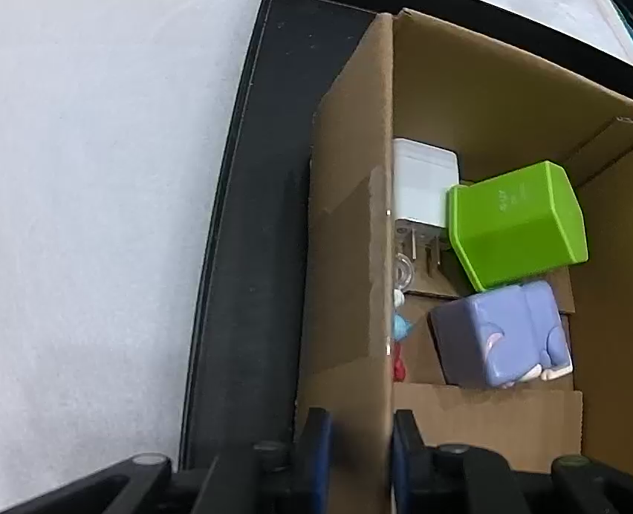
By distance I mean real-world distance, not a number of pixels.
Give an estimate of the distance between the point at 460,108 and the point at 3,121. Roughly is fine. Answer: about 0.22 m
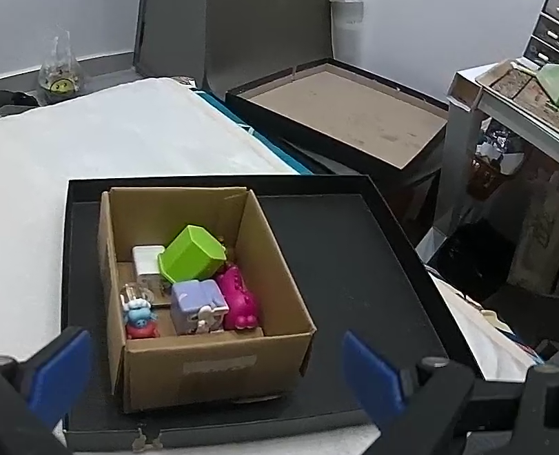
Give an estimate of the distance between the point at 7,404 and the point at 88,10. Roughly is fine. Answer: about 1.86 m
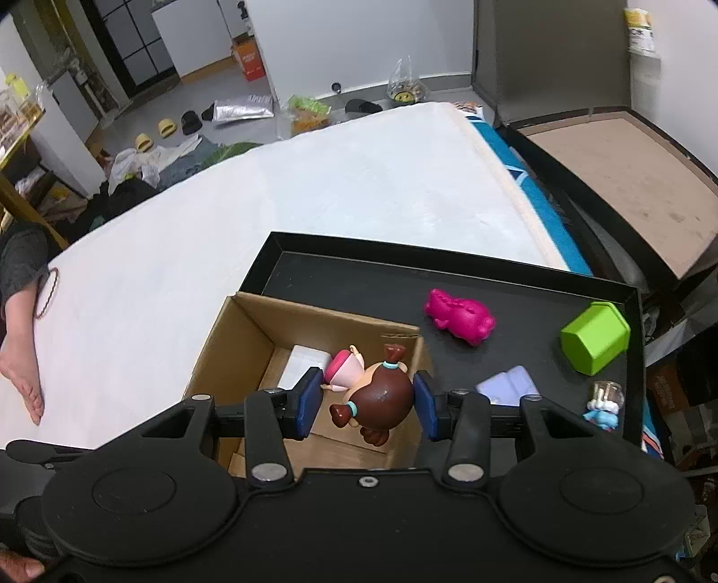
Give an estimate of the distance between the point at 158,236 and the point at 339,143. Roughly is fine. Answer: about 0.32 m
